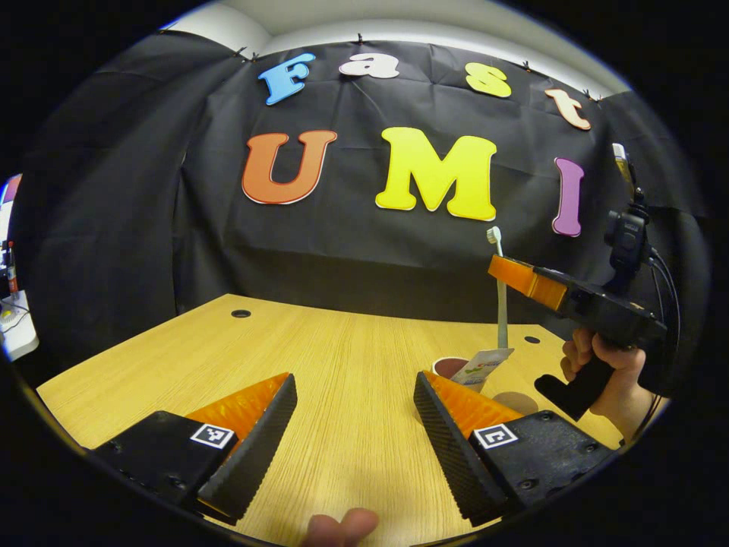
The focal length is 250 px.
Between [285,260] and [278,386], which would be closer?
[278,386]

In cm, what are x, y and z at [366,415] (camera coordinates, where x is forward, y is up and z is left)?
(26.8, -21.2, -0.4)

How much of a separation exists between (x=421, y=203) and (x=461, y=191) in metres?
0.122

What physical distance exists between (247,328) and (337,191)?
0.457 metres

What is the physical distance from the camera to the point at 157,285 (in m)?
0.569

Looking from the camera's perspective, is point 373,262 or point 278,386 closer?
point 278,386

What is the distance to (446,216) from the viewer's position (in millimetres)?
614

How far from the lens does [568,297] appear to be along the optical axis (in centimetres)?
17.0

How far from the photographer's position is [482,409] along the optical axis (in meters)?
0.090

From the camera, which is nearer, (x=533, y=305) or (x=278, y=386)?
(x=278, y=386)

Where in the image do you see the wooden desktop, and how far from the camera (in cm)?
(348, 357), 42.9 cm

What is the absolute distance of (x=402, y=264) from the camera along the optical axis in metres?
0.645

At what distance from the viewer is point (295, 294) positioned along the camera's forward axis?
678mm

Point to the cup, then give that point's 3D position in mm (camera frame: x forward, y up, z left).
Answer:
(448, 366), at (286, -138, -112)

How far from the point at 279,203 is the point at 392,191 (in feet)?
1.039

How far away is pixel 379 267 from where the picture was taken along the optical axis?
0.650 metres

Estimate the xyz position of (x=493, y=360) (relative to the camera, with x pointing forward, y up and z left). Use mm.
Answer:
(215, -103, -137)

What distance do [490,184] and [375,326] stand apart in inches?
21.68

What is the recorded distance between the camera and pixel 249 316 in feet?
1.811
